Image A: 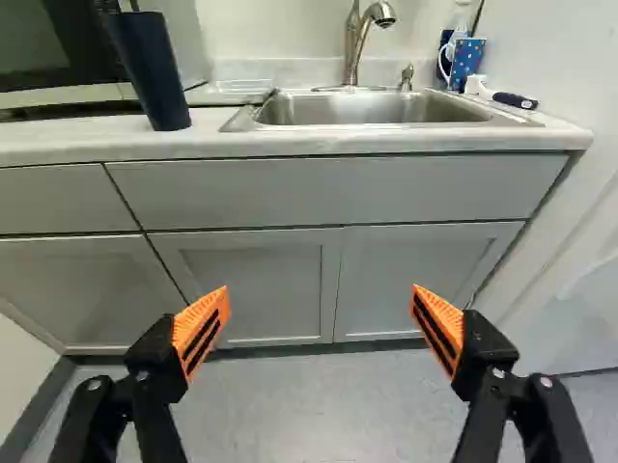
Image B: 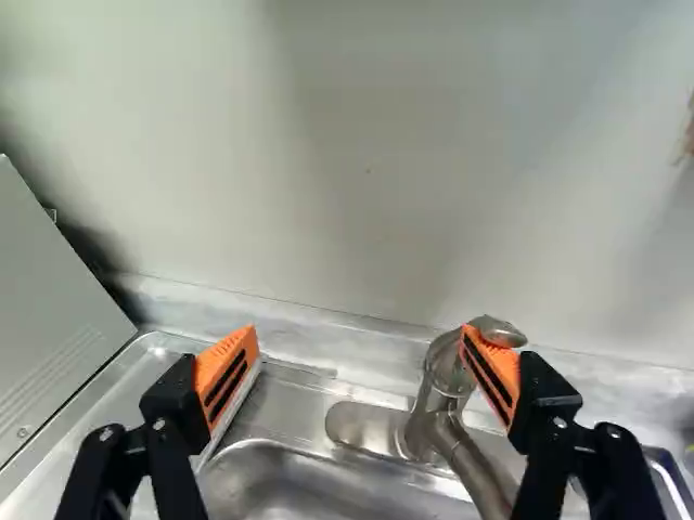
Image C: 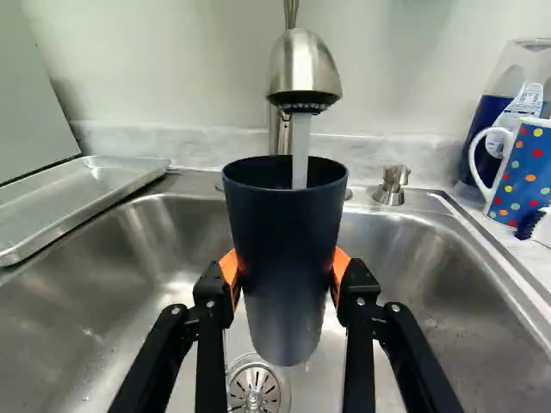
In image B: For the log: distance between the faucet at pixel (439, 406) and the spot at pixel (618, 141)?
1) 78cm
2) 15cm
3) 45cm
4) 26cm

4

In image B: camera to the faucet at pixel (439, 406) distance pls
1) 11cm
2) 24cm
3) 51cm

2

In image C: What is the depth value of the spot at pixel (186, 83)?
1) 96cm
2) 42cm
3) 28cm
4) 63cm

2

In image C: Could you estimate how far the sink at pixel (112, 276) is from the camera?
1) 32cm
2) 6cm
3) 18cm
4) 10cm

1

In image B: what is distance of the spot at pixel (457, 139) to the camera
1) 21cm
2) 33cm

1

